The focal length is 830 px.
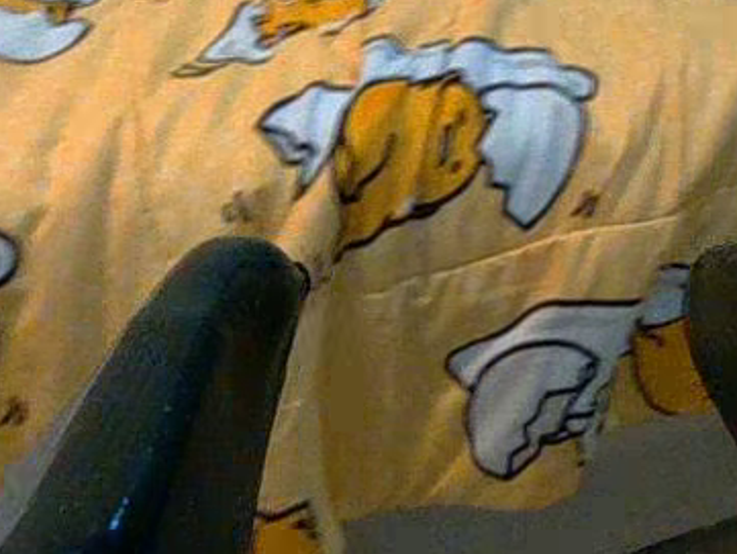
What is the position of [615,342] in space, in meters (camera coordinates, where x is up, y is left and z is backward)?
(-0.050, -0.189, -0.630)

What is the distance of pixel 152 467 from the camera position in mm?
64

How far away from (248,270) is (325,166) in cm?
47.9

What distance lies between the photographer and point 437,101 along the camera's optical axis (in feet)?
1.96

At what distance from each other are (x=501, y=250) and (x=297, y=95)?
0.616 feet

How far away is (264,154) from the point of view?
57.5 cm

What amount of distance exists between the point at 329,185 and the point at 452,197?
0.304 ft

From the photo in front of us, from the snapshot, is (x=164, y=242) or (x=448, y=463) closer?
(x=164, y=242)

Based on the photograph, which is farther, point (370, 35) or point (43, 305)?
point (370, 35)

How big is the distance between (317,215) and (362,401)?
0.15 metres

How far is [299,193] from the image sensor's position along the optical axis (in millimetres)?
565

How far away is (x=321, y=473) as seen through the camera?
2.019ft

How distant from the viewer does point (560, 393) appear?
636 millimetres

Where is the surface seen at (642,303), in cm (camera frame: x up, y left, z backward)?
(-2.1, -21.0, -62.8)

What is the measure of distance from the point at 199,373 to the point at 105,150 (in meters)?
0.54

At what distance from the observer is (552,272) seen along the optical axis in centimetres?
61.3

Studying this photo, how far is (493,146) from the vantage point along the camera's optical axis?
601 millimetres

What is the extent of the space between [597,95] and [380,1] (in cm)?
22.9

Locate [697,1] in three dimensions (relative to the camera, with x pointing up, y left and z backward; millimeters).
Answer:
(250, -299, -714)

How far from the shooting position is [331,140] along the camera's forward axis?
57.4cm
